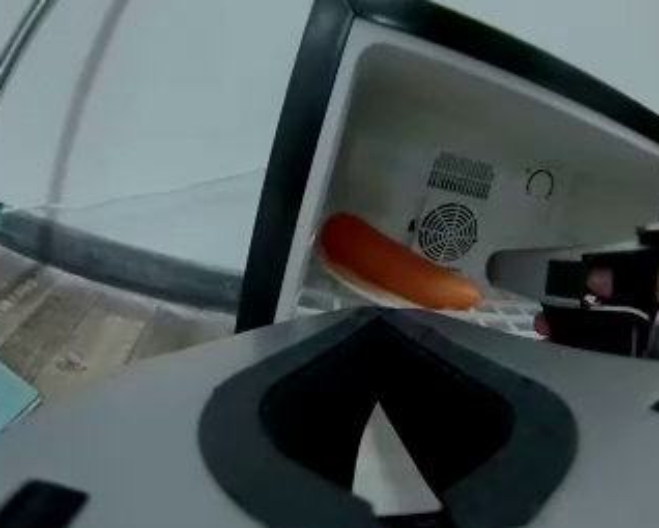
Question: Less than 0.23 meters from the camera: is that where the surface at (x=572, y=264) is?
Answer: yes

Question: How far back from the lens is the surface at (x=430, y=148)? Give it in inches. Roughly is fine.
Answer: approx. 13 inches

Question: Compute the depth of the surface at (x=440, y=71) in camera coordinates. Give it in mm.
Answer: approx. 140 millimeters

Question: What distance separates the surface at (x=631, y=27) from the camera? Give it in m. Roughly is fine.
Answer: approx. 0.41 meters

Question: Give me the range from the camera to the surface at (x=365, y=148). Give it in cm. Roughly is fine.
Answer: approx. 34 centimeters

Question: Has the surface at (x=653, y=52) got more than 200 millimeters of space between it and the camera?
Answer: yes

